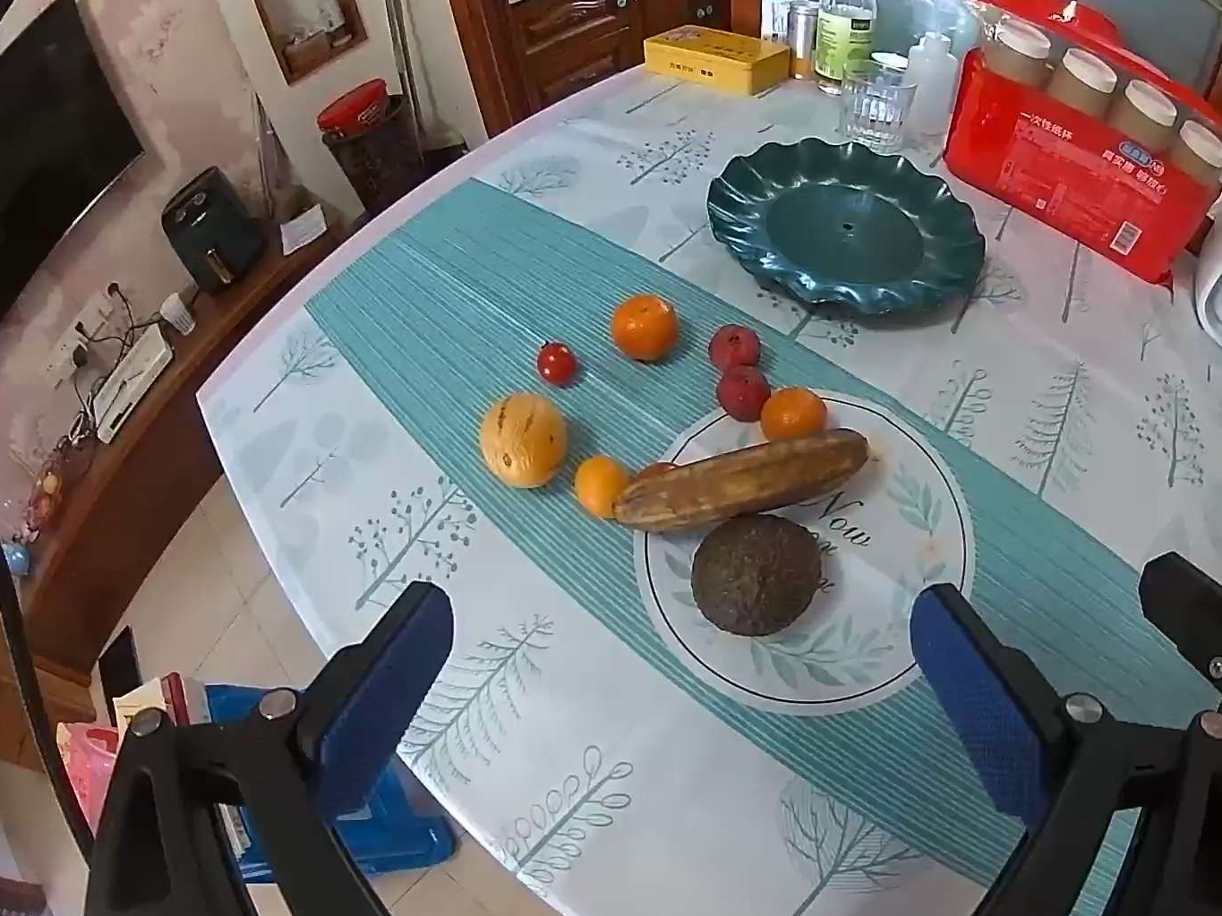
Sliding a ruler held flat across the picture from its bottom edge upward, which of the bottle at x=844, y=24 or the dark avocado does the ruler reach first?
the dark avocado
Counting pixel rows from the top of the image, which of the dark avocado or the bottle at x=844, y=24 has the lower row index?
the bottle
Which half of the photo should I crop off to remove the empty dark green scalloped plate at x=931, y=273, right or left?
right
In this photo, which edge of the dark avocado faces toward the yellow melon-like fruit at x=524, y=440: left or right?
left
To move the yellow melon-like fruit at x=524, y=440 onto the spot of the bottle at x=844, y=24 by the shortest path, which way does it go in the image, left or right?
right
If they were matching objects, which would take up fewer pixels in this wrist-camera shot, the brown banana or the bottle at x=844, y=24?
the bottle
